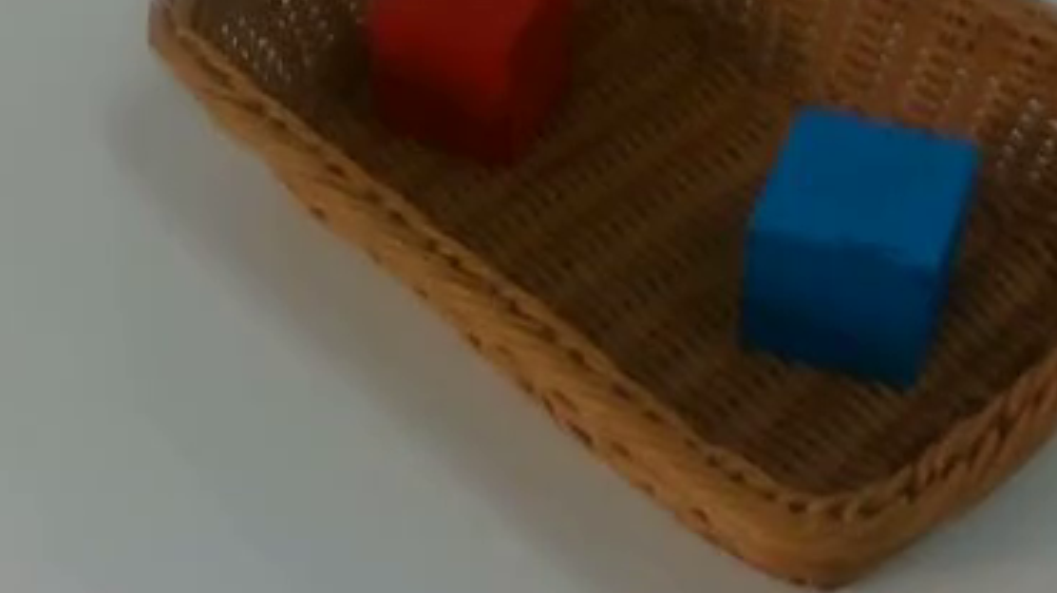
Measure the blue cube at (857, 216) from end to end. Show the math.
True span ≈ 6.9 cm
Edge pixels: (820, 367), (881, 124)
Apparent span = √((881 − 820)² + (367 − 124)²) = 251 px
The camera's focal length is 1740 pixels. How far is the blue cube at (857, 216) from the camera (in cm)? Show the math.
Depth = focal length × true span ÷ apparent span = 1740 × 6.9 ÷ 251 = 47.8 cm
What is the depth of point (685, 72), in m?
0.581
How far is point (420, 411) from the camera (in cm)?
50.8
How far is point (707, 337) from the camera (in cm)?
50.6
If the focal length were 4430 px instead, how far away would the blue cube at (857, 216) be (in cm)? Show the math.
Depth = focal length × true span ÷ apparent span = 4430 × 6.9 ÷ 251 = 121.8 cm
